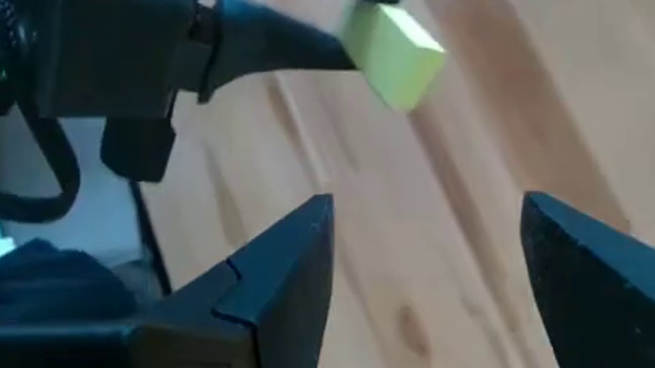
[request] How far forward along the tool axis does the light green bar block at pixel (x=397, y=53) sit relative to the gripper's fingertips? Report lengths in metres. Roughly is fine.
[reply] about 0.12 m
